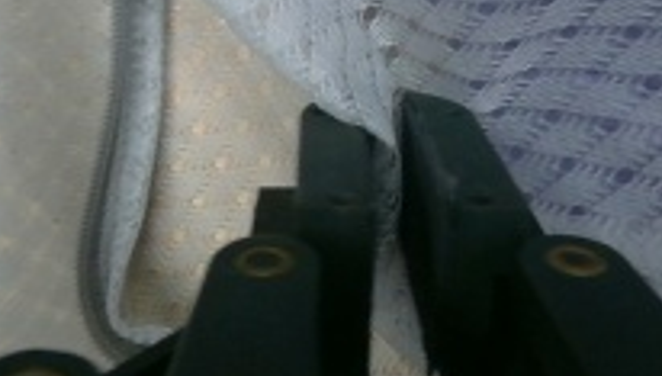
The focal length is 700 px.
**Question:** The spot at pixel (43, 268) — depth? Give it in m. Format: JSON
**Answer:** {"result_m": 0.095}

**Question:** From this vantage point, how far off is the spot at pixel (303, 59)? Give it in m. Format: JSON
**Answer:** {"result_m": 0.091}

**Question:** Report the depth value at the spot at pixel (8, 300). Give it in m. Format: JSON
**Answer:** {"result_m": 0.095}

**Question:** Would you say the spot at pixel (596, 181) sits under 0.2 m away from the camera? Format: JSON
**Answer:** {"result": true}

